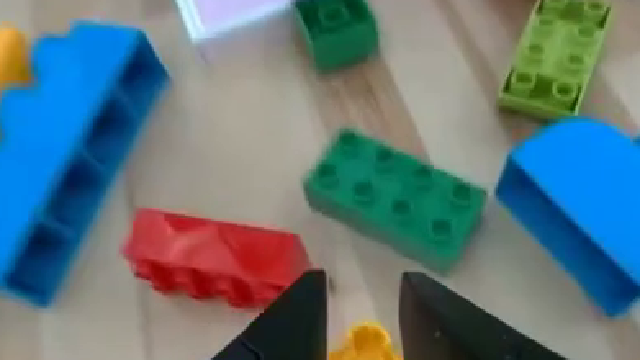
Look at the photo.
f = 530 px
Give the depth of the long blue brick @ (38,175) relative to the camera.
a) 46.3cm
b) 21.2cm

b)

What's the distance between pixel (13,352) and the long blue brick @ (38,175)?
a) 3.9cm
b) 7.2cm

b)

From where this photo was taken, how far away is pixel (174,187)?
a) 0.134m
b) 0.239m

b)

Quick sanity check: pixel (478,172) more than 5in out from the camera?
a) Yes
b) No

a)

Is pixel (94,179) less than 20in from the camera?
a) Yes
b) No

a)

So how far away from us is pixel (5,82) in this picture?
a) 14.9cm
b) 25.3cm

b)

